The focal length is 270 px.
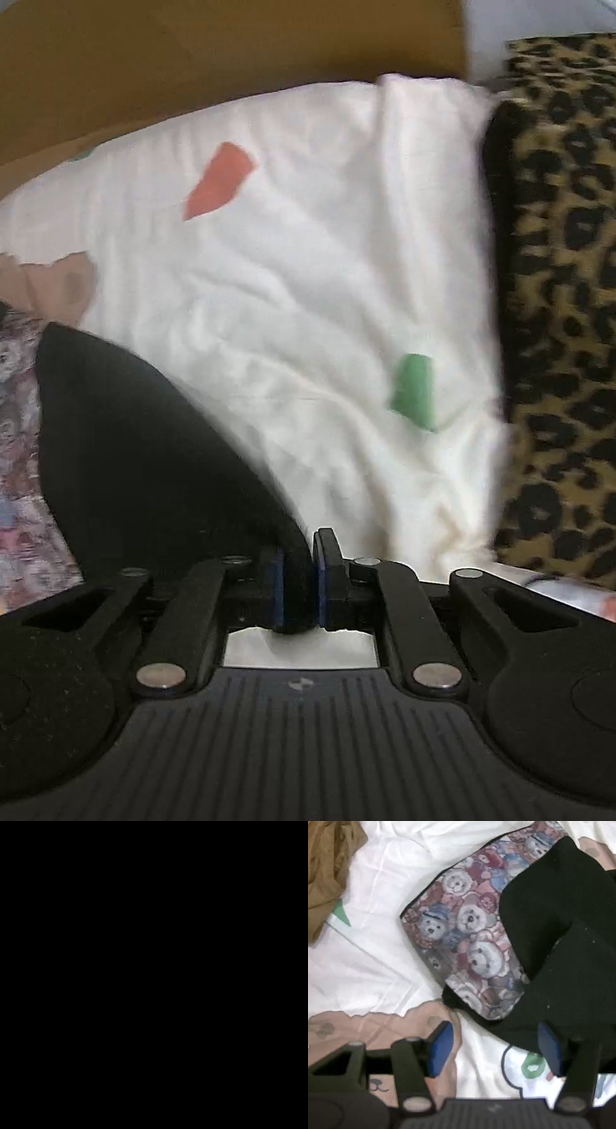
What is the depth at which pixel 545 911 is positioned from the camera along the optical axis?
1.033 ft

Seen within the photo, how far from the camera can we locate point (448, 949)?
317 millimetres

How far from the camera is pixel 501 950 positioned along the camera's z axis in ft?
1.018

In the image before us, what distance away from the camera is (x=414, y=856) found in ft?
1.238

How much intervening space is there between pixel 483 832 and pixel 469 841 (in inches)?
1.30

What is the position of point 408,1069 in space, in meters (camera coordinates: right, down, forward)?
(-0.019, 0.032, 0.085)

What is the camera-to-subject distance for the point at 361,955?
0.369 meters

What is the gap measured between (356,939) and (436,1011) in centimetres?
15.7

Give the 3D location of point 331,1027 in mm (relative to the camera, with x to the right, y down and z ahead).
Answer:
(-193, 79, 352)

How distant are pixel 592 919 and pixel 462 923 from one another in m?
0.173

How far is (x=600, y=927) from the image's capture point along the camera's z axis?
0.315 metres

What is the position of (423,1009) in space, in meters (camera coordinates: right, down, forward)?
(-0.053, 0.047, 0.355)

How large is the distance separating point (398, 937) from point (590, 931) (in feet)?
0.861

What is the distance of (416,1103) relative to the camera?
6.6cm

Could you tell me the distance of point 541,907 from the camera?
1.035 ft

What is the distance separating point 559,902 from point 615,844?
0.247m

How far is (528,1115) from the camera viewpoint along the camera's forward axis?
0.058 m

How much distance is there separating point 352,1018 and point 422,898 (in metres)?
0.195
